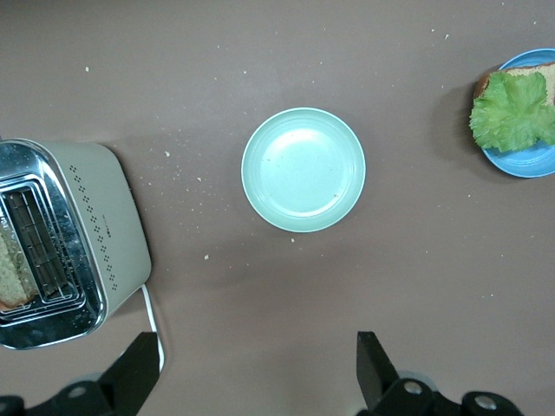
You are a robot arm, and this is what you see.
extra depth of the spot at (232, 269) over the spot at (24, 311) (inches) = 7.4
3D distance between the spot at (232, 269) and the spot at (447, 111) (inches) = 17.5
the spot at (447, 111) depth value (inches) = 21.6
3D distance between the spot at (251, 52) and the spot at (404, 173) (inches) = 12.5
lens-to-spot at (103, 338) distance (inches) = 23.7
